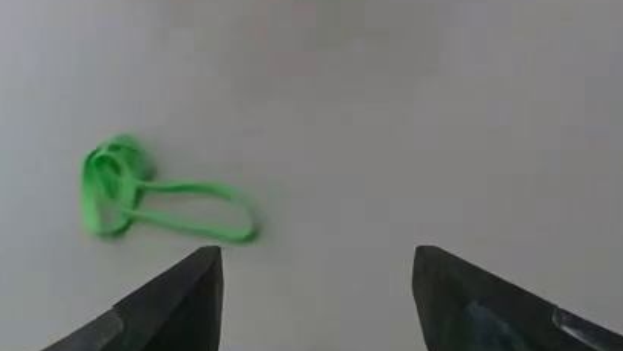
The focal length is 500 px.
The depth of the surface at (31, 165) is 21.3 centimetres.
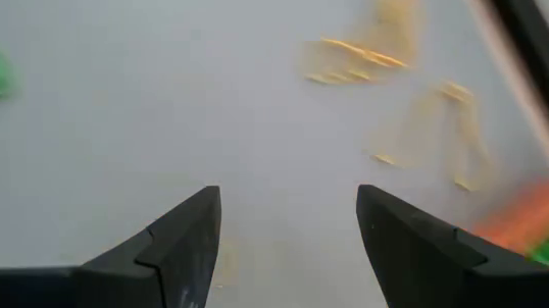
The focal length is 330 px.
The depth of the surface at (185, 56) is 23.0 centimetres.
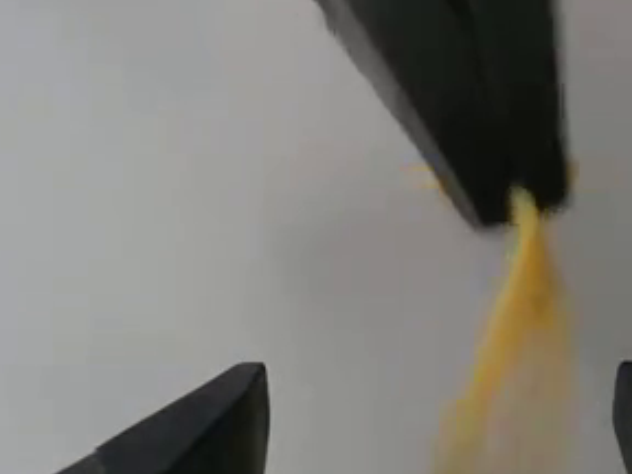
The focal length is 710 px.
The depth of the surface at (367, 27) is 8.1 centimetres.
